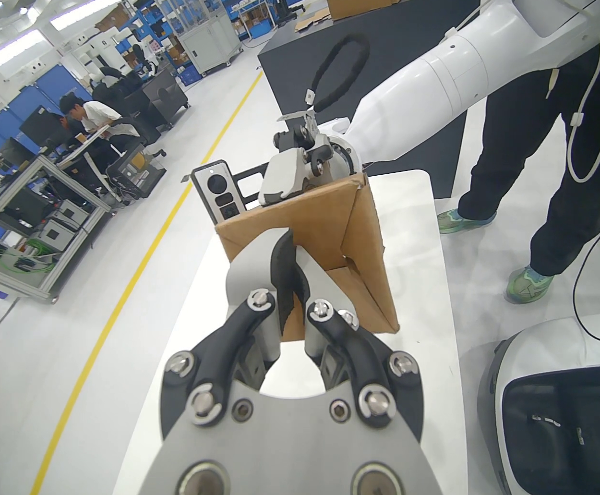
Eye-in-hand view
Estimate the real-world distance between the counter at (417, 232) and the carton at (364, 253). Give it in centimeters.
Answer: 40.5 centimetres
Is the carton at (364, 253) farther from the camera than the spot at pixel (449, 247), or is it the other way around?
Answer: The spot at pixel (449, 247)
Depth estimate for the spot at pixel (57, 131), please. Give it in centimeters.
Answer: 203.7 centimetres
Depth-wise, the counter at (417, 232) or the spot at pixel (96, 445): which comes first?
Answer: The counter at (417, 232)
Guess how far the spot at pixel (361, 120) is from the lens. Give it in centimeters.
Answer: 26.7 centimetres
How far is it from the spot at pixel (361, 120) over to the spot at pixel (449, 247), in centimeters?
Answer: 107.3 centimetres
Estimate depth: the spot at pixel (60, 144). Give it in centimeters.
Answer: 213.1 centimetres
